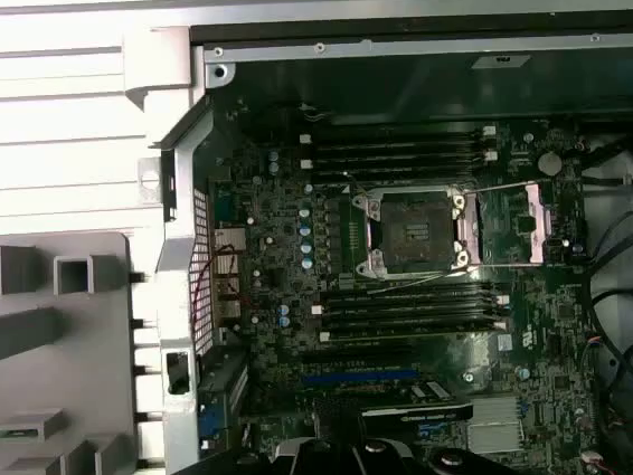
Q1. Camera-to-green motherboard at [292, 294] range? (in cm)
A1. 36.0 cm

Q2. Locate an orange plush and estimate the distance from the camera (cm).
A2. I can't answer that: there isn't an orange plush in the photo.

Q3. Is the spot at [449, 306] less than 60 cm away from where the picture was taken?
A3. Yes

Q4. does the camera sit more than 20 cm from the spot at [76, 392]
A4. Yes

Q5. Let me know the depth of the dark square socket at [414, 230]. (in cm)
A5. 36.3 cm

